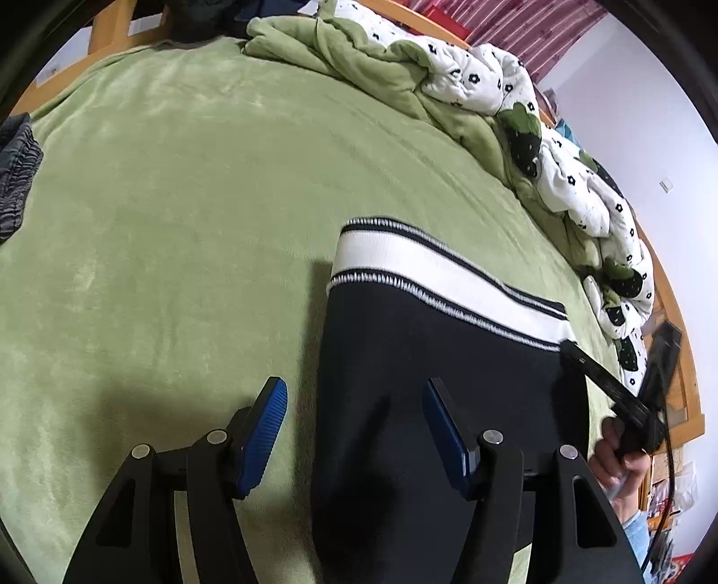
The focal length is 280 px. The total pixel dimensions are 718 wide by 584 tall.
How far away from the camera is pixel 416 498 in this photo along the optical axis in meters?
0.128

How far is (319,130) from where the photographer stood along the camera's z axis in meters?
0.309

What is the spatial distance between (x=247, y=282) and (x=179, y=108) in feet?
0.909

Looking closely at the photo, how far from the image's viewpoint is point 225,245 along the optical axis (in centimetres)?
18.6

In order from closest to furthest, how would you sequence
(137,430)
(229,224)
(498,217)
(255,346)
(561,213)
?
(137,430) → (255,346) → (229,224) → (498,217) → (561,213)

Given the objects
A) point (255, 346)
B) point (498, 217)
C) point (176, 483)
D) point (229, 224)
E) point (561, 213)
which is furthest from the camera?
point (561, 213)

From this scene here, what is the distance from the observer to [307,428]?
16.0 centimetres

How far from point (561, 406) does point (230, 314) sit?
30.1 centimetres

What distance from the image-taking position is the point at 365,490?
12.5cm

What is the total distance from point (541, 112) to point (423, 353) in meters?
1.065

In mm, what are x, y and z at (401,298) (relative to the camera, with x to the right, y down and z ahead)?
(29, -9, 168)

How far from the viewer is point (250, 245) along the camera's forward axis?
195 mm

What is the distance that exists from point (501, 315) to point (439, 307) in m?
0.074

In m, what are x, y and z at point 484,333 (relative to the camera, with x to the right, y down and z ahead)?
(0.100, 0.016, 0.196)

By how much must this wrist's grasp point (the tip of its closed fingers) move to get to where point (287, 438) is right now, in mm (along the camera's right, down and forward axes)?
(-40, 40, 21)

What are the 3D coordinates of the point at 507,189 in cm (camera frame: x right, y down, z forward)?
(39.5, -31.9, 58.6)

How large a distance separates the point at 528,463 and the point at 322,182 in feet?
0.924

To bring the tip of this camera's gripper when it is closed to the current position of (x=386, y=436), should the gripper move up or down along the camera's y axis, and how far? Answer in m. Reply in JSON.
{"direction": "down", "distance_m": 0.031}

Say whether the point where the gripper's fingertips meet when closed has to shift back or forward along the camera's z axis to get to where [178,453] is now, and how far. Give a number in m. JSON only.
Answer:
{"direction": "back", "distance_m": 0.064}

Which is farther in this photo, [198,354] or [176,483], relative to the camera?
[198,354]

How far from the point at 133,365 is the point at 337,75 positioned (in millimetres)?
620

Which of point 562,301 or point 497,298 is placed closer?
point 497,298

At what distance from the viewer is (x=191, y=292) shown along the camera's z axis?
161mm

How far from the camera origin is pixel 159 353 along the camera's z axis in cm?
13.6

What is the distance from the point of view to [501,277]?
0.352 m

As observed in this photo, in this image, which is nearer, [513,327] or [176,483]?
[176,483]

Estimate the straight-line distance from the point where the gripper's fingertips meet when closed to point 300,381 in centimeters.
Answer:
5.4
